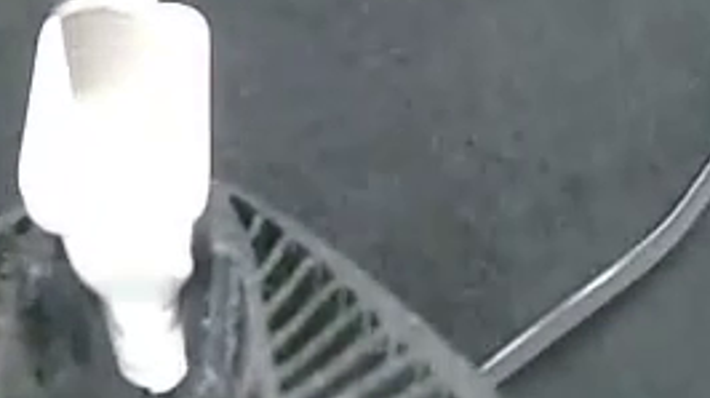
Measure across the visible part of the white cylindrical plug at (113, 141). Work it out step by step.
True size ≈ 1.9 cm
Opposite edges: (22, 141), (209, 141)
Size in pixels = 209 − 22 = 187 px
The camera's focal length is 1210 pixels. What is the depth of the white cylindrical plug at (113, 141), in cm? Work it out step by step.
Depth = focal length × true size ÷ size in pixels = 1210 × 1.9 ÷ 187 = 12.3 cm
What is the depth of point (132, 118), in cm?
12.1
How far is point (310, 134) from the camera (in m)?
0.227
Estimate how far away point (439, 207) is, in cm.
22.8
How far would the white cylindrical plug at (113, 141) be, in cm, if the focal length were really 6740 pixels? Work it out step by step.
Depth = focal length × true size ÷ size in pixels = 6740 × 1.9 ÷ 187 = 68.5 cm
